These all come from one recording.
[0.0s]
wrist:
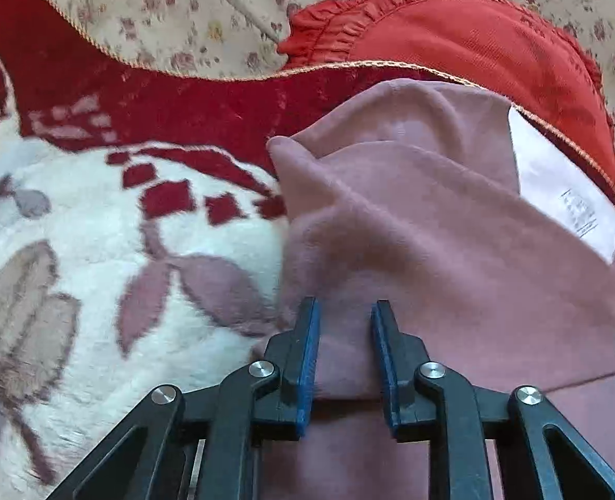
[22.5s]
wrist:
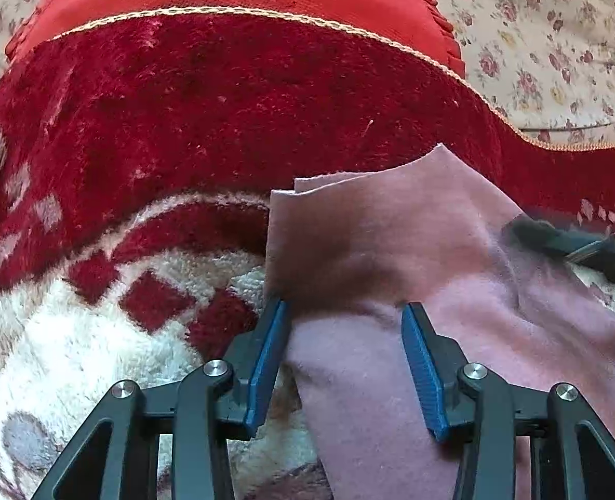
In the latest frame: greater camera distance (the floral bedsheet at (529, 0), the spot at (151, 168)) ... the floral bedsheet at (529, 0)
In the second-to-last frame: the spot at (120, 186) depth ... 0.162 m
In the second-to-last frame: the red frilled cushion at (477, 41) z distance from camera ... 0.196 m
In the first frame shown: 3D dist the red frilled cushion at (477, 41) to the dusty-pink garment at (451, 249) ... 0.191 m
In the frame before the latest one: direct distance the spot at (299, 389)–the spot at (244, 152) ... 0.170 m
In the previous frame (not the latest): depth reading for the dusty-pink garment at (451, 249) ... 0.147 m
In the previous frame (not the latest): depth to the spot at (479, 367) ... 0.134 m
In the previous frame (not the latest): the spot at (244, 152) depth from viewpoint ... 0.206 m
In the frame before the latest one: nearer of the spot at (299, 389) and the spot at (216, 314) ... the spot at (299, 389)
